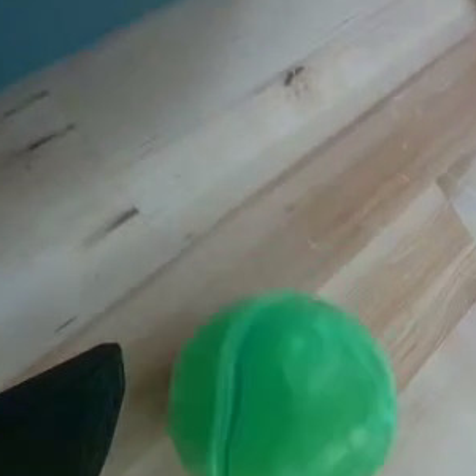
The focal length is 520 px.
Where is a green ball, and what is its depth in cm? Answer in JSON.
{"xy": [283, 399], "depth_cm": 10.8}
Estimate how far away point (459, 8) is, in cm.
21.3
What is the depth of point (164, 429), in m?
0.131
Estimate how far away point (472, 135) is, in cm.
20.4
